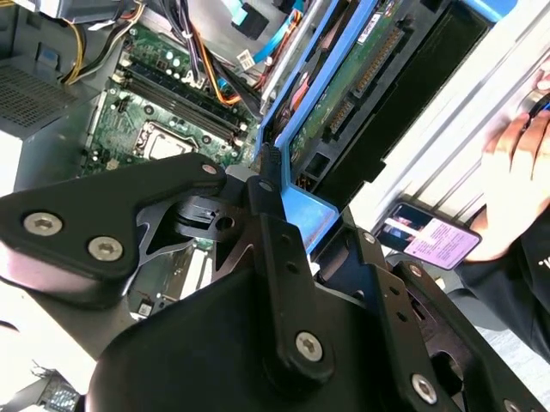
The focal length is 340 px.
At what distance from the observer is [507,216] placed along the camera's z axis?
0.482 metres

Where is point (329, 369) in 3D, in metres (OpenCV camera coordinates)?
(0.010, 0.030, 0.062)

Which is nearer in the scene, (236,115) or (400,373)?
(400,373)

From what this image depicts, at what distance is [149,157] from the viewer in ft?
1.408

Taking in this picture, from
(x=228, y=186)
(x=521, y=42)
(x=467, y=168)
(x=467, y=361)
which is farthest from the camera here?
(x=467, y=168)

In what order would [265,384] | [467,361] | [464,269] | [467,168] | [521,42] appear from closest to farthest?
[265,384], [467,361], [521,42], [467,168], [464,269]

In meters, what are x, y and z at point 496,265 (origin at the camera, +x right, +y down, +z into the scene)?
(0.365, 0.102, 0.553)

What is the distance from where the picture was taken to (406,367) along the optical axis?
70 millimetres

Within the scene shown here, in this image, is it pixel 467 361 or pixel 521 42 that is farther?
pixel 521 42

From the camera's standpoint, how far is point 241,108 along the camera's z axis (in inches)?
15.75

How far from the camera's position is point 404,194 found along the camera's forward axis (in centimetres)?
48.5

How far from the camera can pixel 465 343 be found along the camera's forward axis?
0.093 metres

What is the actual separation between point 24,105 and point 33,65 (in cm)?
9.6

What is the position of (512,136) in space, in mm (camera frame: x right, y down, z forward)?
(286, -81, 404)

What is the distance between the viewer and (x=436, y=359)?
0.100 metres

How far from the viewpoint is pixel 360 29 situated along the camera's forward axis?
131 mm

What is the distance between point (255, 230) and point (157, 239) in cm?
3.1

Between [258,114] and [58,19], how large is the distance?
0.242 m

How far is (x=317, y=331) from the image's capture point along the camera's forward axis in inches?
2.67

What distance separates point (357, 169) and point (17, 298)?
0.360 ft

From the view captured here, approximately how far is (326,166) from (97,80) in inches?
14.55
